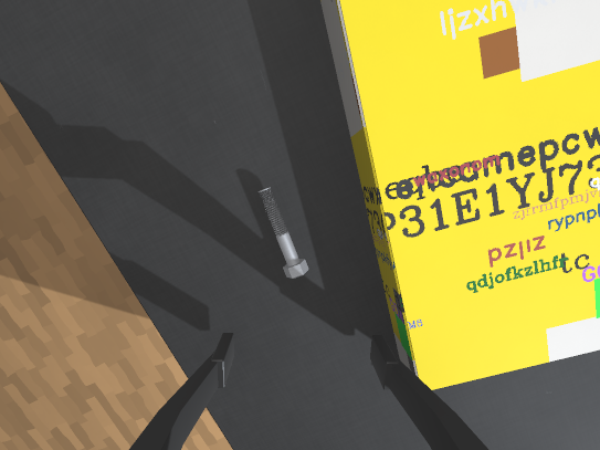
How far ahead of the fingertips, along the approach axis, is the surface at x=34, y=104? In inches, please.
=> about 0.6 inches
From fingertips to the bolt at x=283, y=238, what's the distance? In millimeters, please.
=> about 69 millimeters
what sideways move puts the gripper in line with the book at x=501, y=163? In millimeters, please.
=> 93 millimeters to the right
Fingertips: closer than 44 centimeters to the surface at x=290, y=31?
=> yes
